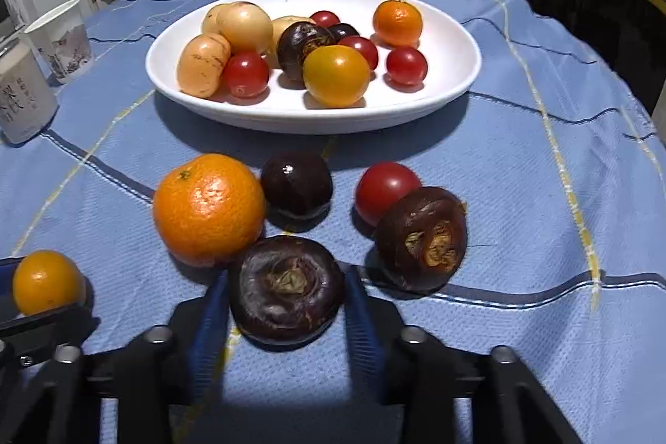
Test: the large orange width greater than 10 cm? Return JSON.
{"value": false}
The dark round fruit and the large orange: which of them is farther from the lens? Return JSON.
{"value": "dark round fruit"}
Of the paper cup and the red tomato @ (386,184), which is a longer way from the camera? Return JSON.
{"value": "paper cup"}
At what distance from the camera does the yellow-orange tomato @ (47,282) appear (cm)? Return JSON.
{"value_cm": 10.0}
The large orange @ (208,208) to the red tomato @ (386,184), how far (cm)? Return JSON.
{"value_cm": 7.0}
